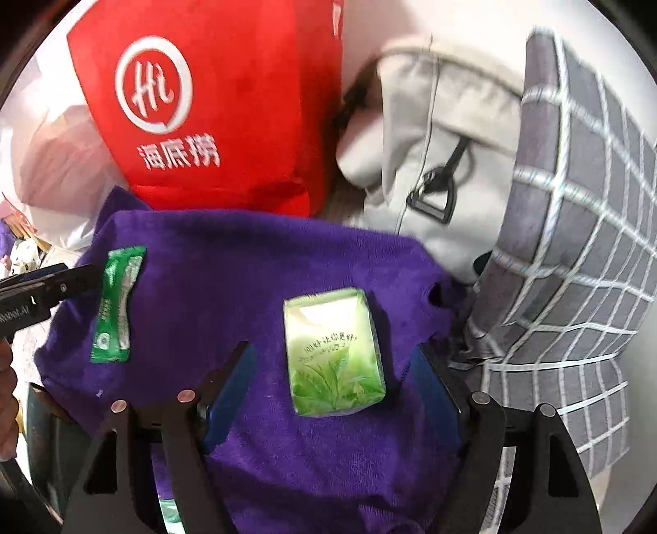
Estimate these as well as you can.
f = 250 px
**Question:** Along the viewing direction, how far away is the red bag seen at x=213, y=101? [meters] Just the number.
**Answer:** 0.119

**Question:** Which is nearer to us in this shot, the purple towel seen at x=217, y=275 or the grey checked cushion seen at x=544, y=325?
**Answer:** grey checked cushion

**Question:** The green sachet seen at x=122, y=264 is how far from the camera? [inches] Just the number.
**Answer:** 7.6

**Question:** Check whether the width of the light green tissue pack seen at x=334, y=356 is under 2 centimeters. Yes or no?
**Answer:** no

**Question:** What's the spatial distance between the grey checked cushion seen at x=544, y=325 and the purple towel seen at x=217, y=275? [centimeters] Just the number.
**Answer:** 25.0

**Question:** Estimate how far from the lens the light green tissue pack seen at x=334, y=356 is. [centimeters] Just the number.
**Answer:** 14.5

